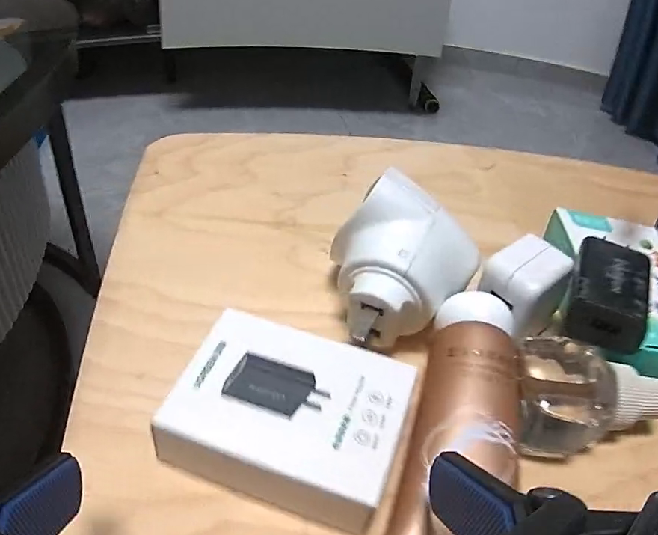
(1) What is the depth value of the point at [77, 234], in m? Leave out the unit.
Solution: 0.682
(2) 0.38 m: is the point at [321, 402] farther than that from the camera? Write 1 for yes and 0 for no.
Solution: 0
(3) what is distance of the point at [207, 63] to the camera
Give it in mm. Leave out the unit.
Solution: 1451
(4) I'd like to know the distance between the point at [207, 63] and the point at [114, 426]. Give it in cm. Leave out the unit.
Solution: 143.0
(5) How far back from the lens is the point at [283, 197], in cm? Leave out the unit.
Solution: 31.6
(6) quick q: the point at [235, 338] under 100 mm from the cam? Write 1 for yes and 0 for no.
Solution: 0
